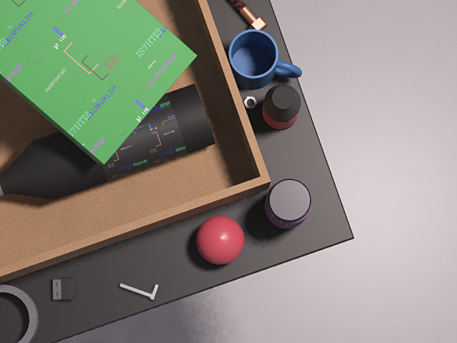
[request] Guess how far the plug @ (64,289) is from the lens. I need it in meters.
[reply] 2.42
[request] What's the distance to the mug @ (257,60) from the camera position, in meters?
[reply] 2.45
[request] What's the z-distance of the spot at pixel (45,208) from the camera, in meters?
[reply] 2.43
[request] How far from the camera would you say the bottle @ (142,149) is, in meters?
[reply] 2.36
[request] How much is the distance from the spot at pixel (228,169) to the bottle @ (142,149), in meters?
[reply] 0.14
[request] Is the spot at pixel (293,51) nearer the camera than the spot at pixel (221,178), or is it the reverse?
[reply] spot at pixel (221,178)
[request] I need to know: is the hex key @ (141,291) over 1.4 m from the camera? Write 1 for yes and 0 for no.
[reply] 1
